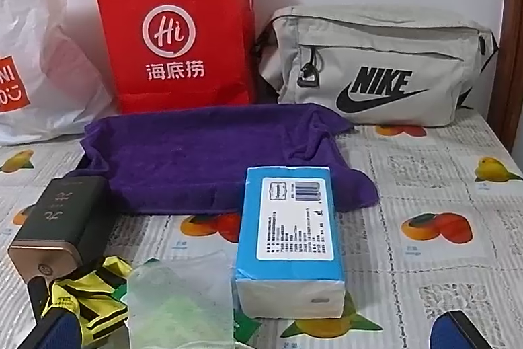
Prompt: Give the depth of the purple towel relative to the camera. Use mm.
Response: Looking through the camera, the purple towel is about 568 millimeters away.

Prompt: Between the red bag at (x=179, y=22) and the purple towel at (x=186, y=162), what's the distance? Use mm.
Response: Measured point to point, the red bag at (x=179, y=22) and the purple towel at (x=186, y=162) are 216 millimeters apart.

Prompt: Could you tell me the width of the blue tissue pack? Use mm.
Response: The blue tissue pack is roughly 86 millimeters across.

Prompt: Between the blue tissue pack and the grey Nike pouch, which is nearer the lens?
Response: Comparing the grey Nike pouch with the blue tissue pack, the nearer to the camera is the blue tissue pack.

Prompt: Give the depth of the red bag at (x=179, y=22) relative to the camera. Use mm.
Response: The distance from the camera to the red bag at (x=179, y=22) comes out to 581 millimeters.

